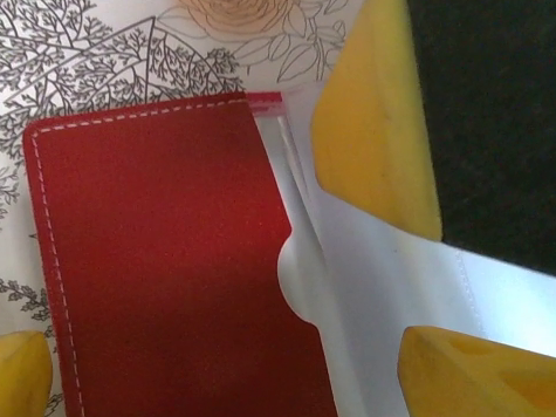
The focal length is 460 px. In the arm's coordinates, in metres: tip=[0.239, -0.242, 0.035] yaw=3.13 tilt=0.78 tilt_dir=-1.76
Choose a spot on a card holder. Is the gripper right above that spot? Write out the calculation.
Card holder: pixel (166, 253)
Spot straight below the gripper: (212, 346)
Gap right in the image ≈ -0.011 m
Gap up in the image ≈ 0.022 m
Image right, in the arm's axes = (cos(yaw), sin(yaw)) = (cos(3.13), sin(3.13)) = (-1.000, 0.012)
Image up, in the arm's axes = (-sin(yaw), cos(yaw)) = (-0.012, -1.000)
Move = gap right × image right + gap up × image up = -0.011 × (-1.000, 0.012) + 0.022 × (-0.012, -1.000) = (0.011, -0.022) m
Goal = tip + move = (0.239, -0.242) + (0.011, -0.022) = (0.250, -0.264) m
Length of the move = √(0.011² + (-0.022)²) = 0.025 m
Lined up (within 0.02 m)? 0.025 ≥ 0.02, so no
